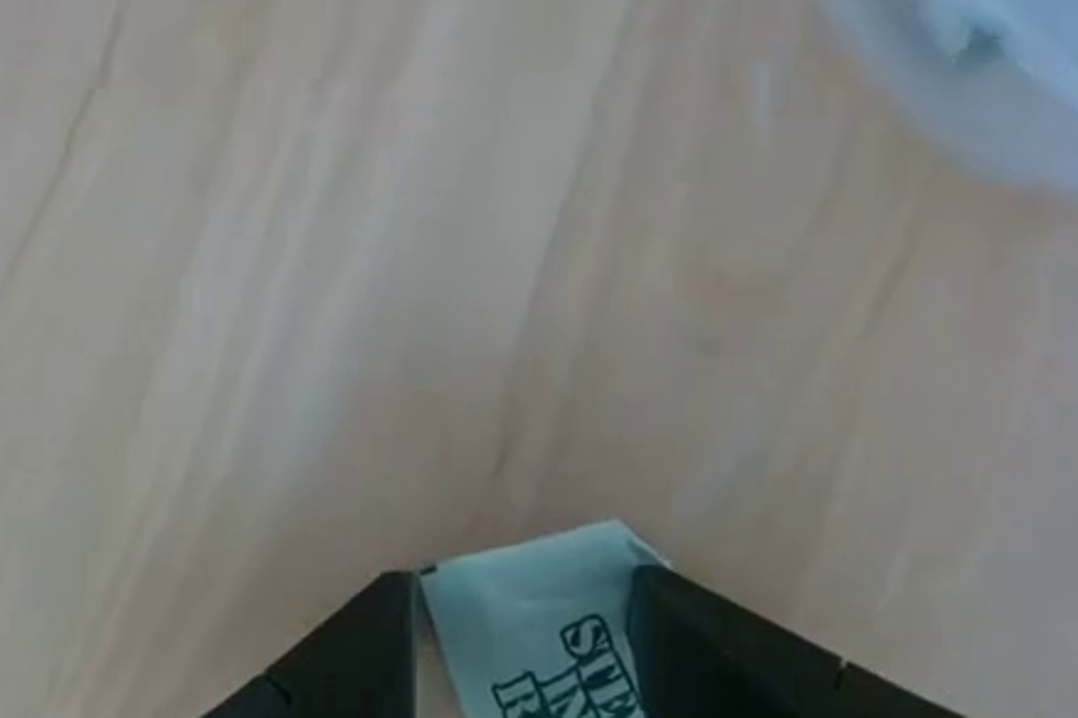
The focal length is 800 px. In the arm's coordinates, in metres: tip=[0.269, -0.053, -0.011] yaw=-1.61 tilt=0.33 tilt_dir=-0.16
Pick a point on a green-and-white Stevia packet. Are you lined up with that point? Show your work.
Green-and-white Stevia packet: at (524, 600)
Where the gripper would land: (519, 593)
Error right in the picture ≈ 0.001 m
Error up in the picture ≈ 0.000 m
Picture right, in the arm's axes = (cos(yaw), sin(yaw)) = (cos(-1.61), sin(-1.61)) = (-0.039, -0.999)
Picture up, in the arm's axes = (-sin(yaw), cos(yaw)) = (0.999, -0.039)
Move = error right · picture right + error up · picture up = 0.001 · (-0.039, -0.999) + 0.000 · (0.999, -0.039) = (0.000, -0.001) m
New position = tip + move = (0.269, -0.053) + (0.000, -0.001) = (0.269, -0.054) m
Length of the move = √(0.000² + (-0.001)²) = 0.001 m
Lined up (within 0.02 m)? 0.001 < 0.02, so yes
